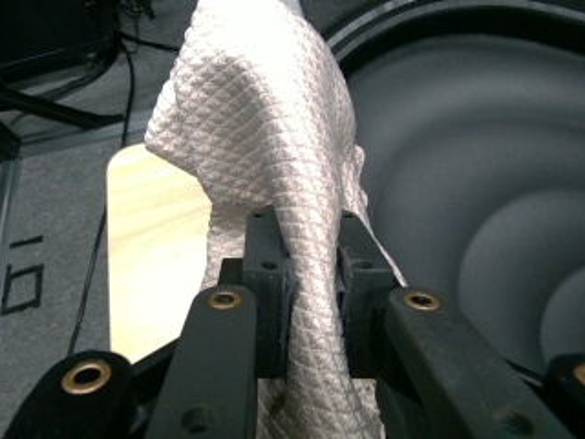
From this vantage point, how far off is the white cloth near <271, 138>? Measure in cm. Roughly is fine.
Approximately 9 cm.
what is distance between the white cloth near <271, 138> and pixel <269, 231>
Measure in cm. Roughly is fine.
Approximately 2 cm.
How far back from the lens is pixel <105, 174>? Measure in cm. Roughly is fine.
Approximately 114 cm.
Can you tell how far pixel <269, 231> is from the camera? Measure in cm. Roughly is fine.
Approximately 10 cm.
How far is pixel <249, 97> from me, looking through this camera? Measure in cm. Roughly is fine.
Approximately 10 cm.
